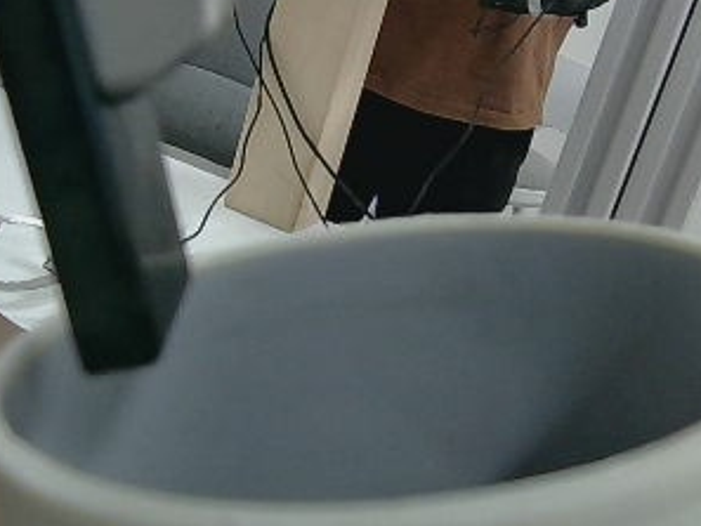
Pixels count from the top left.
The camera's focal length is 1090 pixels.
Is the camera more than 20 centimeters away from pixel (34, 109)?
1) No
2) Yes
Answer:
1
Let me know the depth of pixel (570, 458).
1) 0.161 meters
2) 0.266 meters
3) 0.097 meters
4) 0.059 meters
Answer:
1
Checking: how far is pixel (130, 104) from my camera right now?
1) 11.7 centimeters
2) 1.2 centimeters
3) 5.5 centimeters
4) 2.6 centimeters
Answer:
1
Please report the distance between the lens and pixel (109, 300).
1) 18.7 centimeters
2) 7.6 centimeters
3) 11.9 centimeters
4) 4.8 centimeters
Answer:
3
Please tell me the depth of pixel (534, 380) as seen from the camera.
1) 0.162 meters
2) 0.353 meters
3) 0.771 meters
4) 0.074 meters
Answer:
1
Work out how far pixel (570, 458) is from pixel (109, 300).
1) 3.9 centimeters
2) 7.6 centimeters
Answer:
2
